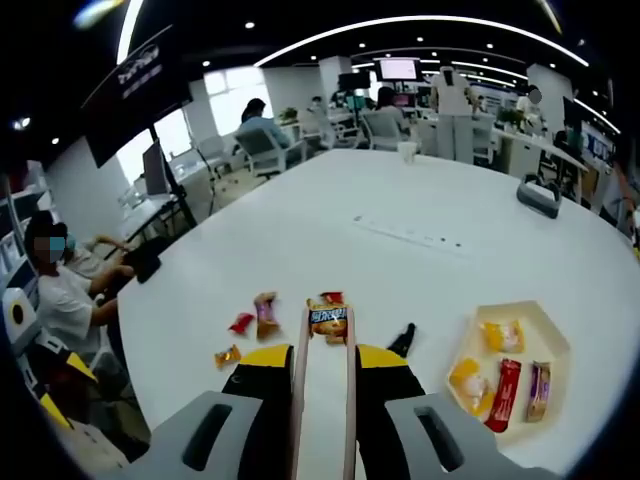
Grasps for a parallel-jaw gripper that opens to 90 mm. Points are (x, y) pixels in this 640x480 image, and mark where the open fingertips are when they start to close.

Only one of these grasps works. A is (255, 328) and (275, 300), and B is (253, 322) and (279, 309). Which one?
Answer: B

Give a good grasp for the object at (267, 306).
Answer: [[253, 318], [280, 311]]

